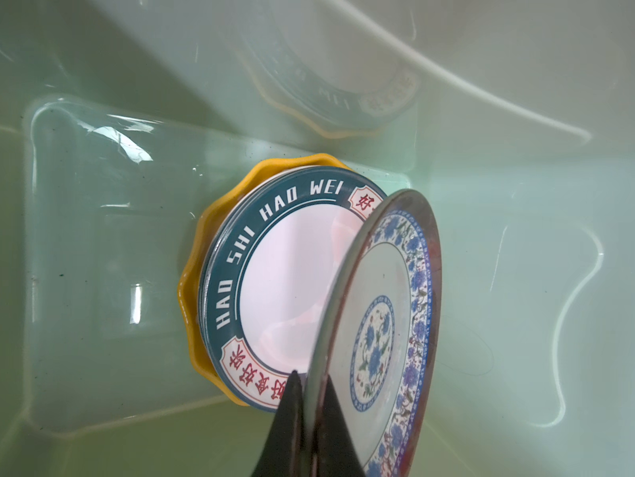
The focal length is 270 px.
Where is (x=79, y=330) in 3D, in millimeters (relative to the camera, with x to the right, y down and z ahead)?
(-153, 55, 166)

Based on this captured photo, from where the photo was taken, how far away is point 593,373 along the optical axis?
7.26 inches

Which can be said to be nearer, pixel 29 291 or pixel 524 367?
pixel 29 291

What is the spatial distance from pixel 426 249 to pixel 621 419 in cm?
15.5

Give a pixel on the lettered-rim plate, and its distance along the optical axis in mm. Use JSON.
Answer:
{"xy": [250, 243], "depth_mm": 174}

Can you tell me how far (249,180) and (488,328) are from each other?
0.227 m

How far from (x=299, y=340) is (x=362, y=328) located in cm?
9.6

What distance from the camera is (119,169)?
0.533 ft

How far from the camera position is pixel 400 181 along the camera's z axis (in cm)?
28.6

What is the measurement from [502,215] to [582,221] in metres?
0.049

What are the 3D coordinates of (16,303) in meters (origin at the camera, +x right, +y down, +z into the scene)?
(-0.169, 0.034, 0.143)

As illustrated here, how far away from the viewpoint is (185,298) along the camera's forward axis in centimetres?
17.0

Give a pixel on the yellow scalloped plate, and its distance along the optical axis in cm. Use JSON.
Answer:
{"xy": [189, 297], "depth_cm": 17.1}

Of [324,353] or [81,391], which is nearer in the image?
[324,353]

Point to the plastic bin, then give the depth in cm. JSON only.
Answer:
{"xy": [89, 255], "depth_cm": 16.2}

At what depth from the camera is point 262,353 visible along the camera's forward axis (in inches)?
7.68

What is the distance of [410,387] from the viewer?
18.1cm

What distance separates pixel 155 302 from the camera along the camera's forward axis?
186 mm

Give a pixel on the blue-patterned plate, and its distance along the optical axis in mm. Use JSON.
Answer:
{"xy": [378, 330], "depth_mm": 147}

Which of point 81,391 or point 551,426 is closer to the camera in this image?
point 81,391

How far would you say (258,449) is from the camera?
192 mm
